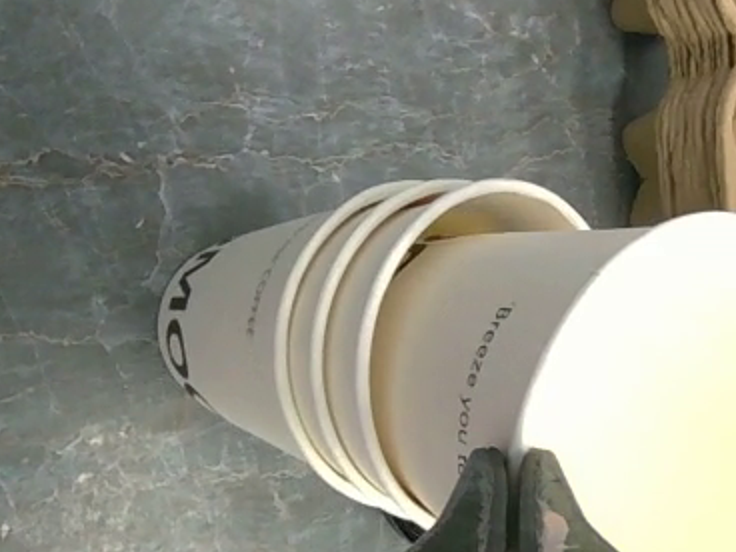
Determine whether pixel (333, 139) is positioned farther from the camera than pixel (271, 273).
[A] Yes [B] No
A
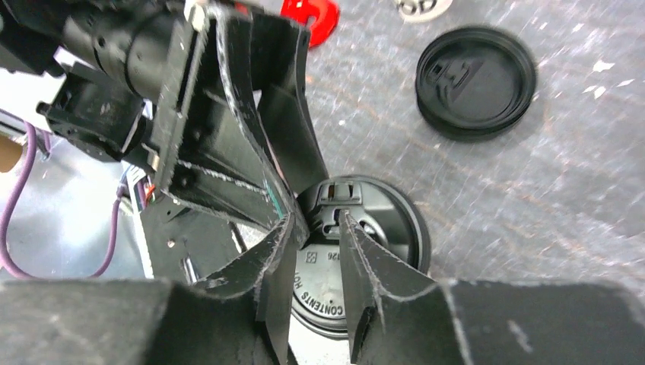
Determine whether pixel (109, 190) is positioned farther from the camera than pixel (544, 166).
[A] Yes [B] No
A
